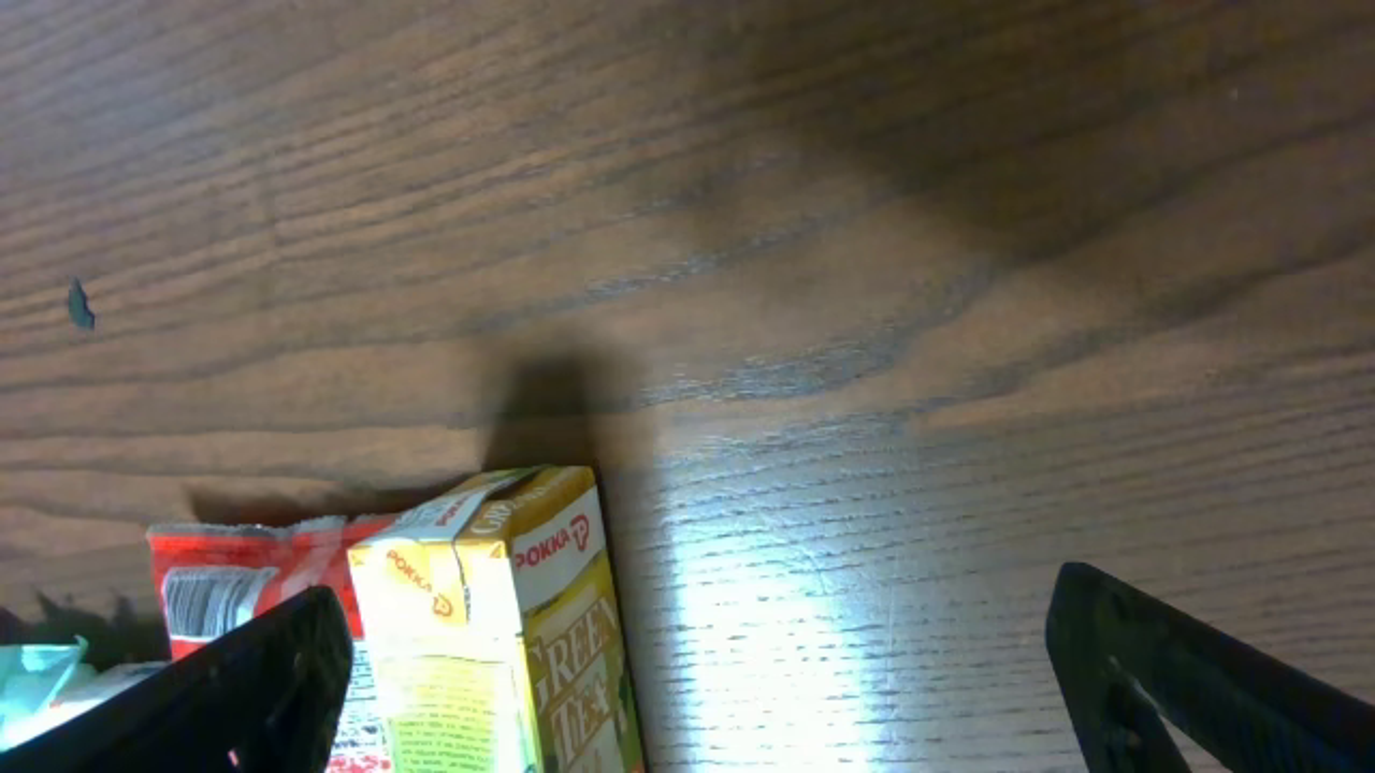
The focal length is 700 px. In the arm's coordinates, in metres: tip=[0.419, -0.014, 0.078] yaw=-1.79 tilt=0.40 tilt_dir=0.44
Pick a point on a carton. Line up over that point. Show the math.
Carton: at (484, 589)
Spot straight below the gripper: (766, 481)
Offset right in the image ≈ -0.051 m
Offset up in the image ≈ -0.012 m
Image right, in the arm's axes = (cos(yaw), sin(yaw)) = (cos(-1.79), sin(-1.79)) = (-0.217, -0.976)
Image up, in the arm's axes = (-sin(yaw), cos(yaw)) = (0.976, -0.217)
Move = offset right * image right + offset up * image up = -0.051 * (-0.217, -0.976) + (-0.012) * (0.976, -0.217) = (-0.001, 0.052) m
Target = tip + move = (0.419, -0.014) + (-0.001, 0.052) = (0.418, 0.038) m
Length of the move = sqrt((-0.001)^2 + 0.052^2) = 0.052 m
Lined up before the move (within 0.02 m)? 0.052 >= 0.02, so no
